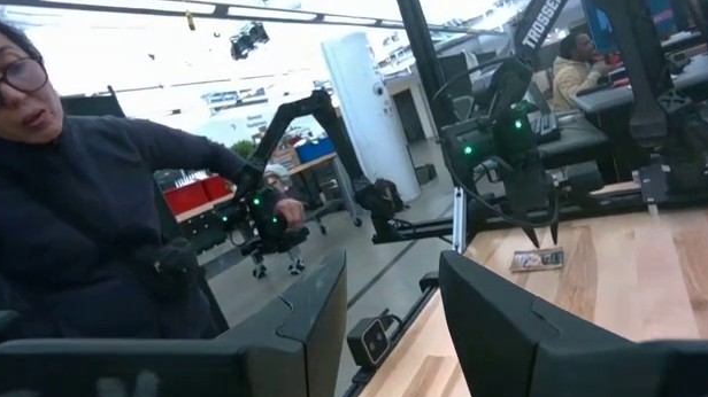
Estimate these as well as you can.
Give me the depth of the point at x=395, y=65. (in feet)
approximately 15.2 ft
The point at x=179, y=102 — depth? (in feet)
approximately 13.8 ft
Between the point at x=268, y=331 and the point at x=487, y=12, which is nearer the lens?
the point at x=268, y=331
6 ft — is the point at x=422, y=265 closer than that to the camera?
no
Is the point at x=224, y=57 at less than 8 ft from the camera?
no
Is the point at x=493, y=366 less than 0.13 ft from the camera?
no
